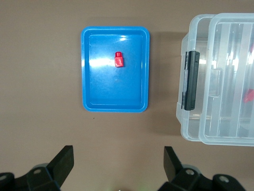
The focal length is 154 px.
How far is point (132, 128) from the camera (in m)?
0.668
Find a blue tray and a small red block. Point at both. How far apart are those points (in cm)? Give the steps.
Blue tray: pixel (115, 91), depth ≈ 64.6 cm
Small red block: pixel (118, 60), depth ≈ 59.3 cm
Offset in the image plane ≈ 12.0 cm
Depth offset = 64.6 - 59.3 = 5.3 cm
Distance = sqrt(offset in the image plane^2 + depth offset^2) = sqrt(12.0^2 + 5.3^2) = 13.1 cm
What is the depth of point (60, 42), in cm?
62.0
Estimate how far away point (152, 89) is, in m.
0.641
